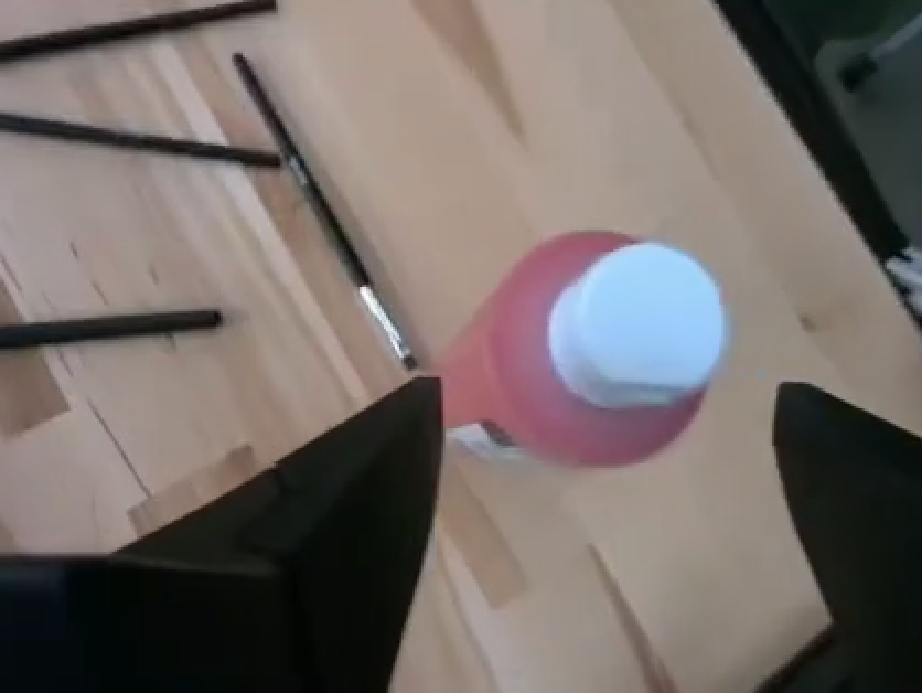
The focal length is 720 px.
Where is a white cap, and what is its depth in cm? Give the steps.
Position in the image: (638, 325)
Edges: (550, 325), (726, 325)
Size in the image = 726 − 550 = 176 px
True size ≈ 3.2 cm
Distance = focal length × true size / size in the image = 720 × 3.2 / 176 = 13.1 cm
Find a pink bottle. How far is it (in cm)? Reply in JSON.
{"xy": [579, 363], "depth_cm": 12.7}
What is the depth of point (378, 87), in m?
0.290
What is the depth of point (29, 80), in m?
0.257
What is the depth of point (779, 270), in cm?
31.9
